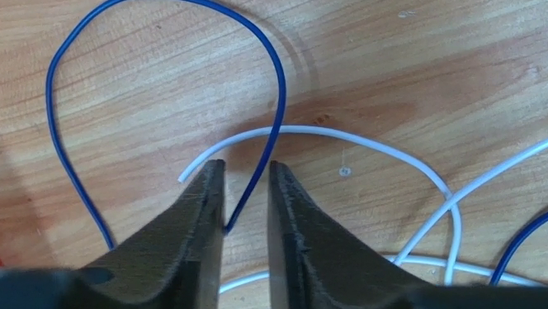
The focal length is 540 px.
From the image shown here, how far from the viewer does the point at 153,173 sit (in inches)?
6.47

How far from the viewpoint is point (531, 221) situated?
0.14m

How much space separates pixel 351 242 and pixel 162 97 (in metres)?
0.08

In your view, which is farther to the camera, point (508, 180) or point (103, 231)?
point (103, 231)

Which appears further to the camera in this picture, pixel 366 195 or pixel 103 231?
pixel 103 231

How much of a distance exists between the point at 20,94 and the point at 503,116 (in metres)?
0.14

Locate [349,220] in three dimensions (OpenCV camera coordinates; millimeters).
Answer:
(21, 18, 154)

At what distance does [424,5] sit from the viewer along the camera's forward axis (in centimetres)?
12.8

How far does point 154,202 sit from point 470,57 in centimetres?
10.1

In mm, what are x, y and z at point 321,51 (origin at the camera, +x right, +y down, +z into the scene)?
(12, -27, 138)

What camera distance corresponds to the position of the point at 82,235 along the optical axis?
18.1cm

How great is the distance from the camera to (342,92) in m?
0.14

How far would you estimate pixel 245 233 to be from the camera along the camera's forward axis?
0.16 metres

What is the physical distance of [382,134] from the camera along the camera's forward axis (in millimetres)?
142

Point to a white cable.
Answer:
(356, 138)

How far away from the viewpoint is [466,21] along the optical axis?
0.13m

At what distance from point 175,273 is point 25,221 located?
0.13 m

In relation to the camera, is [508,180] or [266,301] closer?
[508,180]
